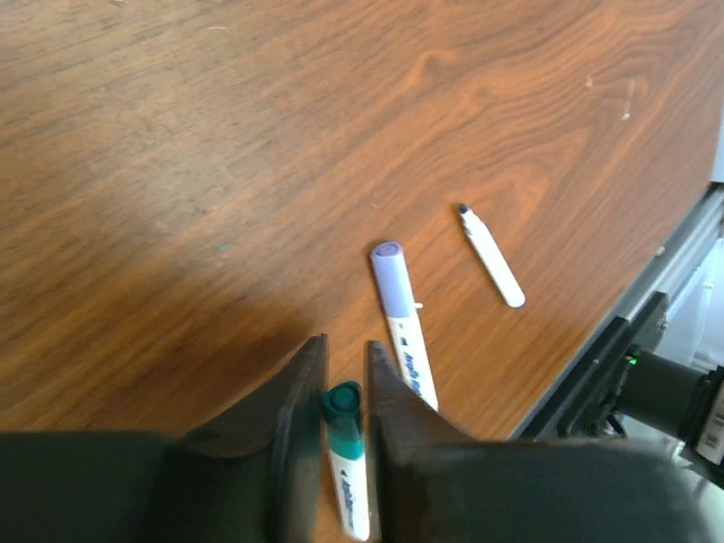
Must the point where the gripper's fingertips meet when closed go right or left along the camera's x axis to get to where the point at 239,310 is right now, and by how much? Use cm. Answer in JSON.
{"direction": "left", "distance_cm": 3.3}

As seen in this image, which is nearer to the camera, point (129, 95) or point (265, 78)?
point (129, 95)

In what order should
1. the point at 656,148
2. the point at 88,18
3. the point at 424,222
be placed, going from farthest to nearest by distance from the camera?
the point at 656,148 → the point at 424,222 → the point at 88,18

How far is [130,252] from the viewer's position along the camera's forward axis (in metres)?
0.114

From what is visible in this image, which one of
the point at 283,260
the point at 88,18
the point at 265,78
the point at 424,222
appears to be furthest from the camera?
the point at 424,222

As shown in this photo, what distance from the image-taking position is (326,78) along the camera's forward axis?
0.449 feet

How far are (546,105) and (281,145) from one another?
0.155 metres

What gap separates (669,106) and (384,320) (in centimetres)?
30.7

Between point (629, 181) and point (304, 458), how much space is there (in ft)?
1.089

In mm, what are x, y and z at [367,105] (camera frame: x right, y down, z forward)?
(-1, -58, 150)

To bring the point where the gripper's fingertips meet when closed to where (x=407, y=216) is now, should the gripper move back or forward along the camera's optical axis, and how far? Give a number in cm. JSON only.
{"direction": "forward", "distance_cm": 3.0}

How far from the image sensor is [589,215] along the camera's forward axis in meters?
0.294

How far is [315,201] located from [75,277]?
7.2 cm

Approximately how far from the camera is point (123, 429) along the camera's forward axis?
126 mm

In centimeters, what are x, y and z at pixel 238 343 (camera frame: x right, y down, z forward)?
(-4.3, 2.2, 14.3)

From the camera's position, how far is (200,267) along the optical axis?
5.03 inches

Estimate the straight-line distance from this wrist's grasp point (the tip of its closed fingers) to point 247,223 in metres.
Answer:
0.051

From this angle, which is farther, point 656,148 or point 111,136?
point 656,148

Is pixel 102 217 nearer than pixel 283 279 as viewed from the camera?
Yes

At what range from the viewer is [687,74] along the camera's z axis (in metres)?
0.342

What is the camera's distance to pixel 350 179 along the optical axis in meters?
0.154

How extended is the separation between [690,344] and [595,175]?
49.2 centimetres

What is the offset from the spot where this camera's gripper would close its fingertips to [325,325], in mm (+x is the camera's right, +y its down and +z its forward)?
(-8, -6, 18)

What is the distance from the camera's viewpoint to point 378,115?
0.506 feet

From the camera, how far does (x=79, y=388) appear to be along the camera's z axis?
0.115 metres

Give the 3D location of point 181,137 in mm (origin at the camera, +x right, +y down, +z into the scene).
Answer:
(-49, -36, 115)

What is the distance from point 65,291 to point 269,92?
0.076 meters
